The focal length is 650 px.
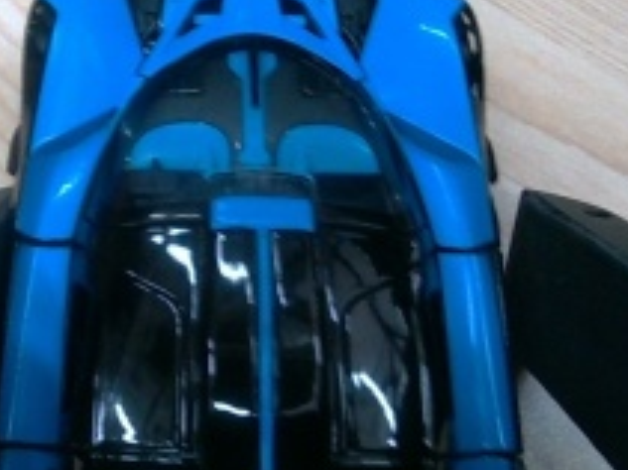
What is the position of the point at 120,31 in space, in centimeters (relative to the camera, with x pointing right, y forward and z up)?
(-2.5, 8.1, 2.7)

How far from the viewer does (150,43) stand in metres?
0.081

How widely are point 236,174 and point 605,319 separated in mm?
44

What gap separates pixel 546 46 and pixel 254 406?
0.093 metres

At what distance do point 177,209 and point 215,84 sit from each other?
0.057 feet

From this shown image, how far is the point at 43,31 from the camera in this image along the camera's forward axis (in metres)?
0.080

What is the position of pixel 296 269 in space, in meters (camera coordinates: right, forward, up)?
(-0.002, 0.076, -0.004)

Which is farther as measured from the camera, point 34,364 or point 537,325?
point 537,325

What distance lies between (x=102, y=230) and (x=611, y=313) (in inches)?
2.29

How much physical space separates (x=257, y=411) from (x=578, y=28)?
100 mm

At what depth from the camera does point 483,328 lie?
0.078 m

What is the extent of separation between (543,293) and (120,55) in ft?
0.204

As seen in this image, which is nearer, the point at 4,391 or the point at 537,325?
the point at 4,391

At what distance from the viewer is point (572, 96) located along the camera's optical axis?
0.413ft

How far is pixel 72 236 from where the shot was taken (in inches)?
2.90

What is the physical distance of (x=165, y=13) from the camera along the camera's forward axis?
0.270 ft

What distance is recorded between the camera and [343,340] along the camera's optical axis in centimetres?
7.7

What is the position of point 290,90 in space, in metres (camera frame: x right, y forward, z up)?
(-0.003, 0.083, 0.019)

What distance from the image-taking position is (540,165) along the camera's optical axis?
12.0cm

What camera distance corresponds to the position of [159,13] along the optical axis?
0.270 feet
